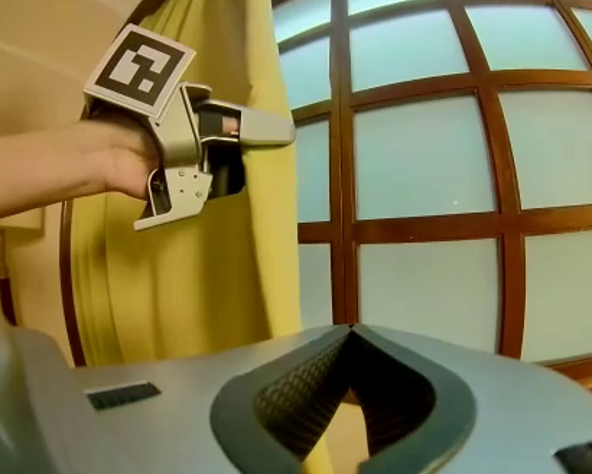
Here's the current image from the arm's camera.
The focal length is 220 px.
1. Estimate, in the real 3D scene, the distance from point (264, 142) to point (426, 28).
around 46.1 cm
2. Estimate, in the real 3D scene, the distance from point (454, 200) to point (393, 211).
around 10.4 cm
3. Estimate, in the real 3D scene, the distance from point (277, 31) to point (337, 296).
around 76.6 cm
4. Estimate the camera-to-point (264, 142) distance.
around 19.8 cm
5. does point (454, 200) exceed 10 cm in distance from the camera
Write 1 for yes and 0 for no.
1
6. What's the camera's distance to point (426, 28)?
around 27.6 cm
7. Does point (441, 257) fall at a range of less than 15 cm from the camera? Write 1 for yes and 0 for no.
0
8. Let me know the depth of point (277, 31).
around 51.2 cm
